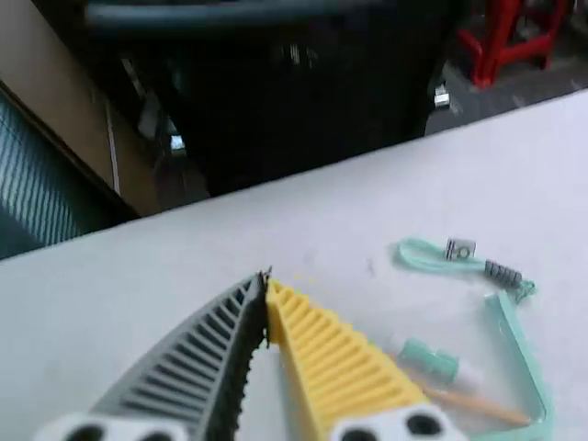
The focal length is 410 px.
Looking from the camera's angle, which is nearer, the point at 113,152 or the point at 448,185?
the point at 448,185

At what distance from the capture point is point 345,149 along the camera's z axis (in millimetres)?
703

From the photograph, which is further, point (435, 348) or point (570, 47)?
point (570, 47)

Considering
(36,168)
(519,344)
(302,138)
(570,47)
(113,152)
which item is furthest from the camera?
(570,47)

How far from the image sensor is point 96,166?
3.645 ft

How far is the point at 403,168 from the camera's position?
1.689 ft

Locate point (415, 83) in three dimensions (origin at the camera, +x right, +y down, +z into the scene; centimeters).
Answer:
(18.5, -20.6, 63.1)

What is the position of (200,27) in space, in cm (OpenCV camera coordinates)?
(-10.3, -21.2, 46.1)

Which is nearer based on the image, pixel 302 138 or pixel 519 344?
pixel 519 344

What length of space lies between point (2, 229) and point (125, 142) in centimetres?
64.9

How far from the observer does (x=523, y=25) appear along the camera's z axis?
1761 mm

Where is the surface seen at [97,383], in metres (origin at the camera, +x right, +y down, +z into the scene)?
(-0.195, 0.164, 0.414)

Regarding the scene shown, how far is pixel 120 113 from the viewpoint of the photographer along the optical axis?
1.414m

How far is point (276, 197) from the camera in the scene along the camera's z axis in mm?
516

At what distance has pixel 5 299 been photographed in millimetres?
486

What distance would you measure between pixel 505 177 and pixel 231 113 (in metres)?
0.365

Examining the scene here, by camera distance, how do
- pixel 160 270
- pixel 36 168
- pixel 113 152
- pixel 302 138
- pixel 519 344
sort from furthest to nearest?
pixel 113 152
pixel 36 168
pixel 302 138
pixel 160 270
pixel 519 344

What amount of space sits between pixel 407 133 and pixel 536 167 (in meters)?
0.258

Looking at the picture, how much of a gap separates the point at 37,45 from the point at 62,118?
179 millimetres

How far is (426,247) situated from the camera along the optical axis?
1.478 ft

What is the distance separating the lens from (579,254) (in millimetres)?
426

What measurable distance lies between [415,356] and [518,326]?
101mm

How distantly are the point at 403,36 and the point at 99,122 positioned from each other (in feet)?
3.241
